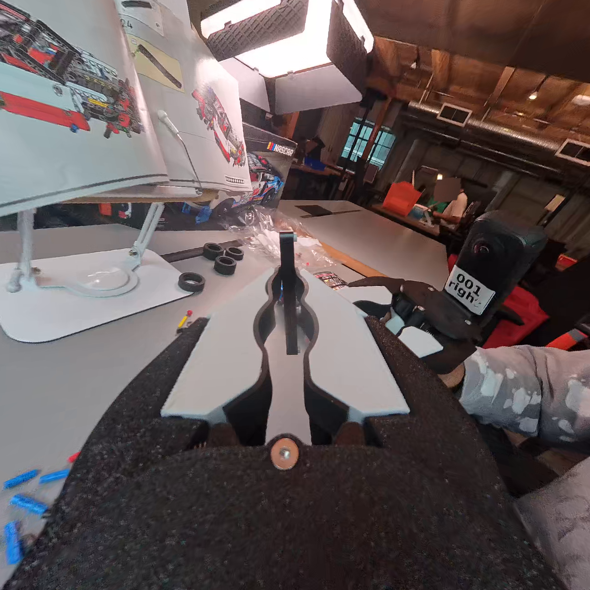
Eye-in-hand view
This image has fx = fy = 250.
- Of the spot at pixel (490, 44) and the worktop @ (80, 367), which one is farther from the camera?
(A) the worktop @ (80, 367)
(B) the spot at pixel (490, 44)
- (B) the spot at pixel (490, 44)
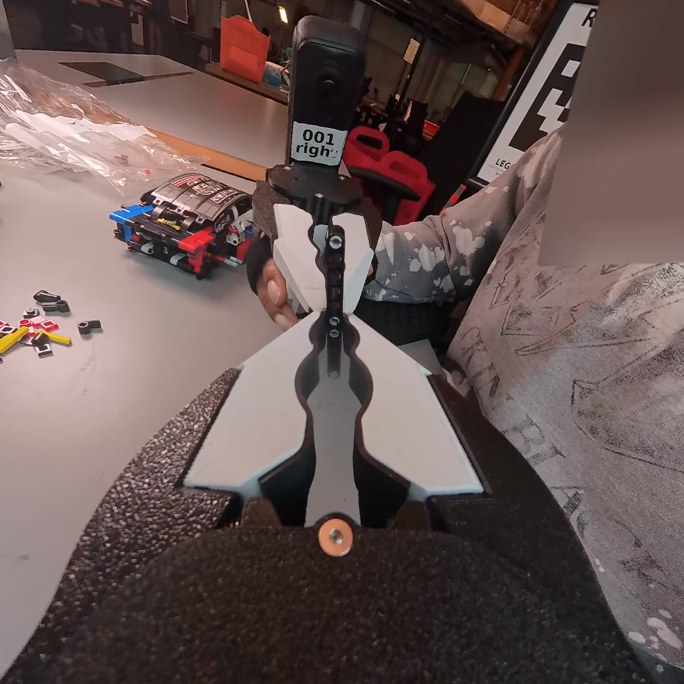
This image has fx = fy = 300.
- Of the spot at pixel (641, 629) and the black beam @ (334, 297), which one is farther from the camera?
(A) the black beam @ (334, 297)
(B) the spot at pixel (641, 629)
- (B) the spot at pixel (641, 629)
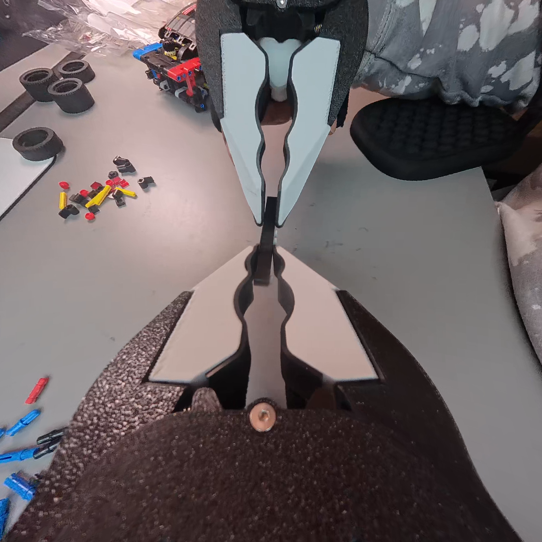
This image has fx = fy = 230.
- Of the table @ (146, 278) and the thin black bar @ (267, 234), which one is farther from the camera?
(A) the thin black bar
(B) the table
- (B) the table
